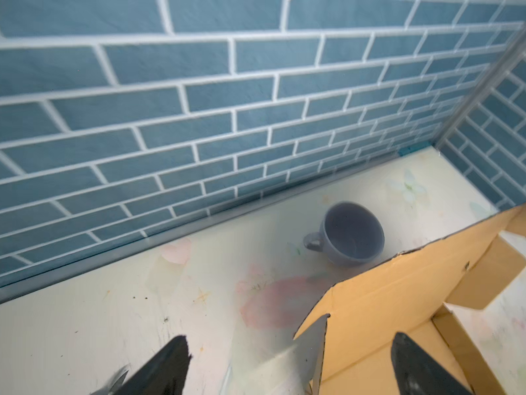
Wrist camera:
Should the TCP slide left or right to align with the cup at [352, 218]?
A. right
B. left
A
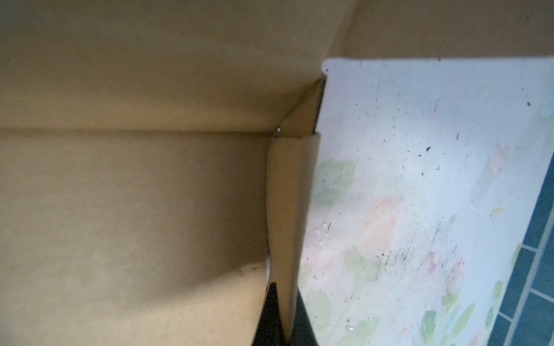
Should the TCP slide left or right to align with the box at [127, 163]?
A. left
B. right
A
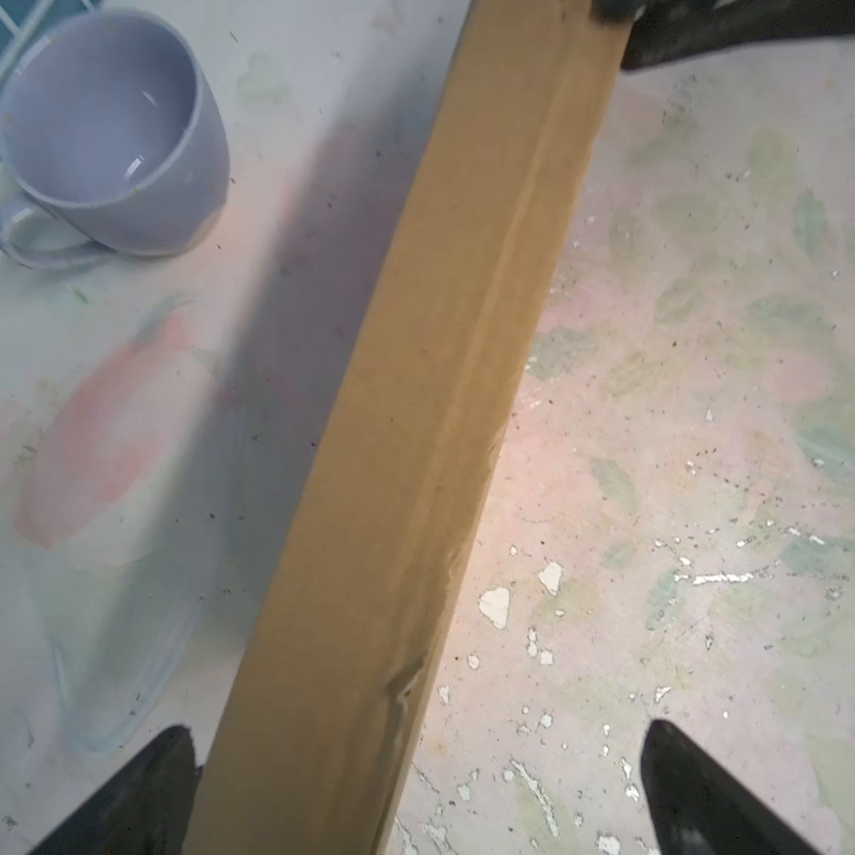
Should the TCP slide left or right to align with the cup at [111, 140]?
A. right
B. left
B
